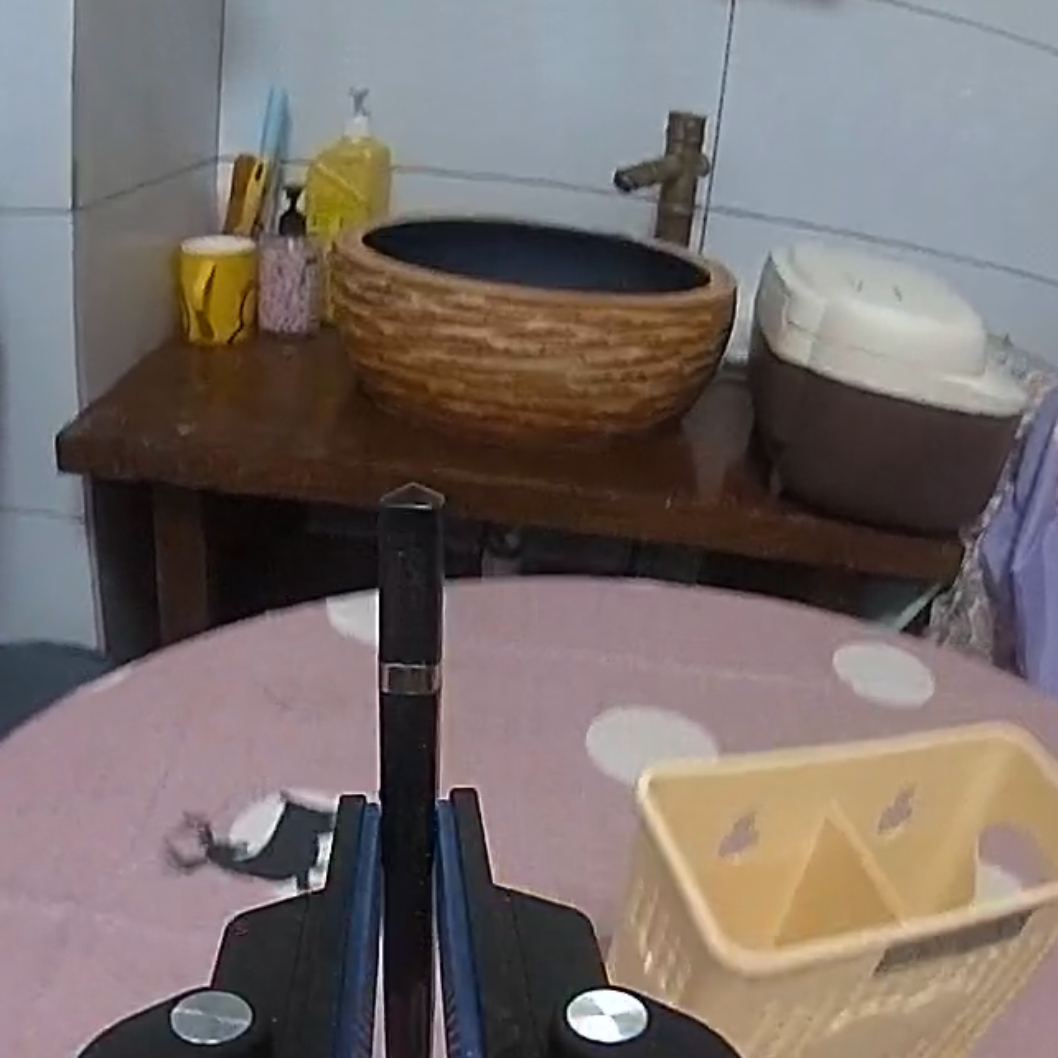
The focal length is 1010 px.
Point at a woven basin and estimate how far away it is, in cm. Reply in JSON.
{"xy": [531, 318], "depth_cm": 77.0}
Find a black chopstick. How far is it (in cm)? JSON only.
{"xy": [411, 615], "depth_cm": 10.7}
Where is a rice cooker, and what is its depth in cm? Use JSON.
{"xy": [877, 384], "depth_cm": 69.9}
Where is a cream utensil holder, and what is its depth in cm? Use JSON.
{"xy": [869, 879], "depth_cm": 26.3}
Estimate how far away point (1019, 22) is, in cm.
92.7
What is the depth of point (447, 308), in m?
0.786
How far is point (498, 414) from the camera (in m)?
0.829
